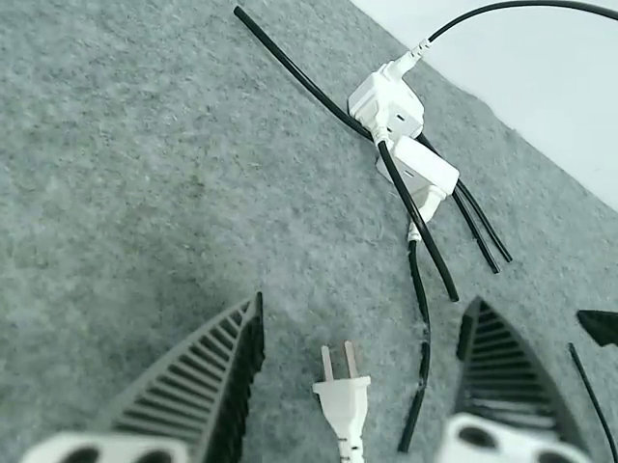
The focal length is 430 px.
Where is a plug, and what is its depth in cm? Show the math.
Position in the image: (343, 394)
Opposite edges: (319, 399), (367, 403)
Size in pixels = sqrt((367 - 319)**2 + (403 - 399)**2) = 48 px
True size ~ 1.9 cm
Depth = focal length * true size / size in pixels = 430 * 1.9 / 48 = 17.0 cm
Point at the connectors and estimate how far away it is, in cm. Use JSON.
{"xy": [386, 105], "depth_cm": 26.1}
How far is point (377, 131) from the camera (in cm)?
25.0
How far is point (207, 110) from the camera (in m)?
0.193
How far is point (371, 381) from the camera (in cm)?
18.7
